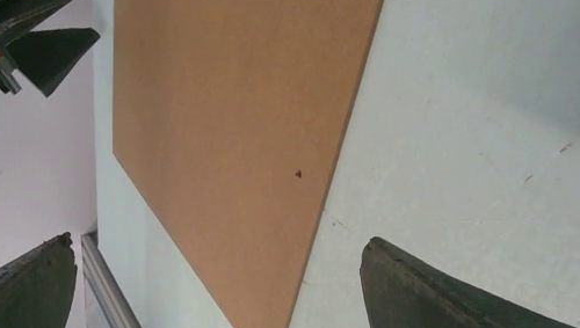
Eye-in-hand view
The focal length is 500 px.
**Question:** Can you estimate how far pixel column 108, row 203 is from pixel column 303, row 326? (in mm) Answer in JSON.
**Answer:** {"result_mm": 363}

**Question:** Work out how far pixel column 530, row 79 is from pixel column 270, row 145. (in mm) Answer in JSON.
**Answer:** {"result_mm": 144}

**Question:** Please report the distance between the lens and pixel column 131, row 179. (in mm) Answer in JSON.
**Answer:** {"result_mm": 480}

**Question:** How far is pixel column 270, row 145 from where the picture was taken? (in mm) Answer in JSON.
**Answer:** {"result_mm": 280}

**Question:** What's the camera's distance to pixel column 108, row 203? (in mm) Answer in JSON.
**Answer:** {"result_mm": 568}

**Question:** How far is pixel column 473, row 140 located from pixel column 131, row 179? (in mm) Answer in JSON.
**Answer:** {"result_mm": 370}

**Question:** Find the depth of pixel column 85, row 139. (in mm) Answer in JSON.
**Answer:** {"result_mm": 652}

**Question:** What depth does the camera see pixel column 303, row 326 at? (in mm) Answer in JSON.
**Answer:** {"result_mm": 284}

